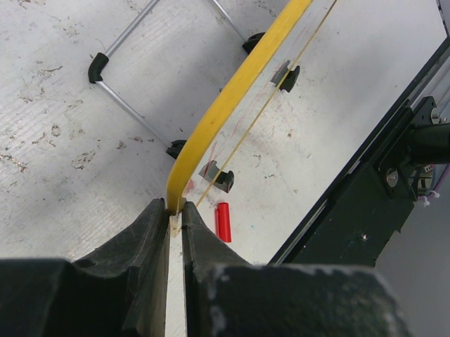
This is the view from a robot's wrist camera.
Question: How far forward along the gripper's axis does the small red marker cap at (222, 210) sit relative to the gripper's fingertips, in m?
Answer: 0.087m

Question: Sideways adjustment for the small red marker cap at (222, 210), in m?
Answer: right by 0.043m

